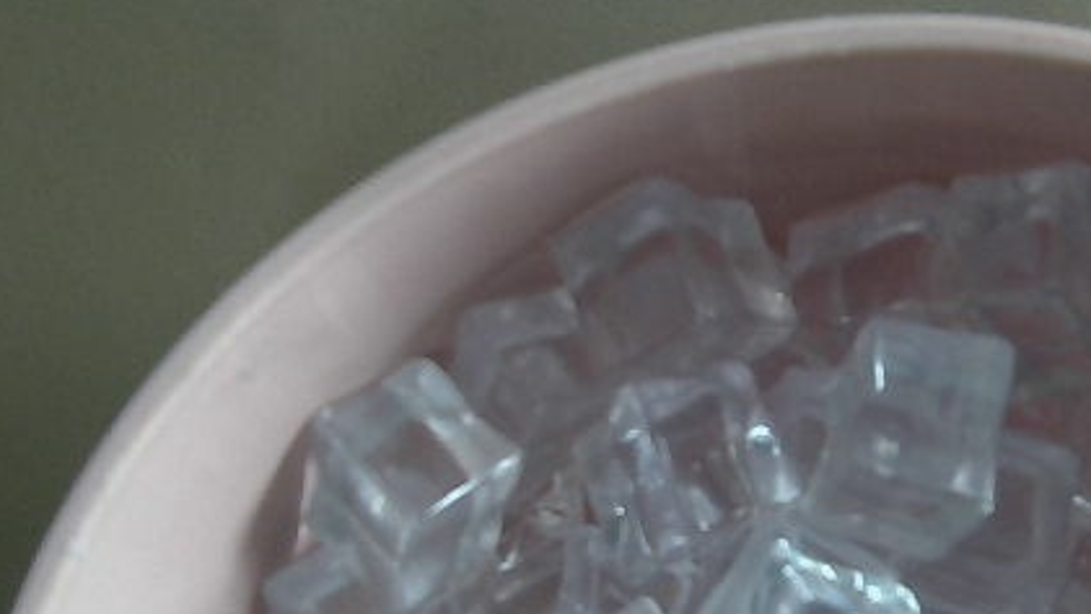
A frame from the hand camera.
[request] Suppose the picture is rotated 270 degrees counterclockwise. Is the ice at (903, 483) then in the top or bottom half? Format: JSON
[reply] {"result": "bottom"}
[request] If you pull the ice at (903, 483) toward the centre of the photo, on which side of it are you, right or left? Format: JSON
[reply] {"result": "left"}
